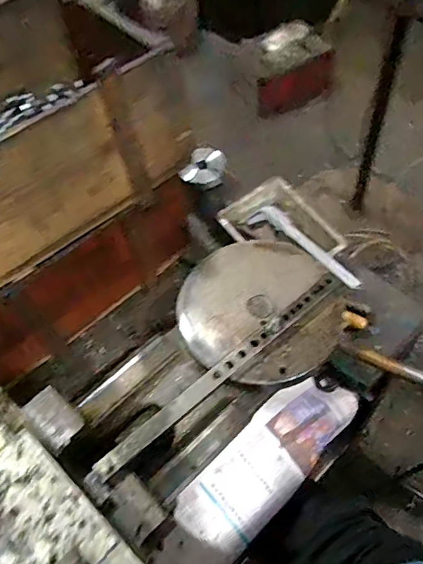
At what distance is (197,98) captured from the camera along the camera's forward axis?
2434 millimetres

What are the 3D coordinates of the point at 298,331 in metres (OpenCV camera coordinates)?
(0.100, 0.057, 0.549)

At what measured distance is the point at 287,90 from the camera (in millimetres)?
2190

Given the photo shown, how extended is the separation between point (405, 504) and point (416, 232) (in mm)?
929

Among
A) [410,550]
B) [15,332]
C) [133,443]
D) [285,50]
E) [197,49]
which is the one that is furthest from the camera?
[197,49]

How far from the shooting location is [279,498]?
0.572 m

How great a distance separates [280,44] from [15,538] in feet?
6.661

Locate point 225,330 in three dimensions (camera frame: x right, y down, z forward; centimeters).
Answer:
(1.6, 5.6, 55.4)

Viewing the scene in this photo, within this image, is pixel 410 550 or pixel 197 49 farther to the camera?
pixel 197 49

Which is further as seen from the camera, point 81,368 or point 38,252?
point 81,368

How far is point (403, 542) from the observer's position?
0.550 m

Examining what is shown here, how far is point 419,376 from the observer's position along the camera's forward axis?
51.6cm

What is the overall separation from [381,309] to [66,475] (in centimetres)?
132.8

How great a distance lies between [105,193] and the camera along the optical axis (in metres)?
0.599

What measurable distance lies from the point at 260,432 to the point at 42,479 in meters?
0.268

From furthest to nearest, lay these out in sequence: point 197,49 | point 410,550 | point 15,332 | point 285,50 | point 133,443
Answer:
point 197,49, point 285,50, point 15,332, point 410,550, point 133,443

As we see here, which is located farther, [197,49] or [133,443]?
[197,49]

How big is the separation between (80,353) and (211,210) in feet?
1.037

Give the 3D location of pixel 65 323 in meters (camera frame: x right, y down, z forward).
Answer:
(-0.201, 0.060, 0.698)

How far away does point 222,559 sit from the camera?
21.45 inches

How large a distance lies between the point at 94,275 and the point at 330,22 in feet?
5.820

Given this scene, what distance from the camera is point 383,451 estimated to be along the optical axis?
125.8 cm

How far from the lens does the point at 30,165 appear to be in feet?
1.719
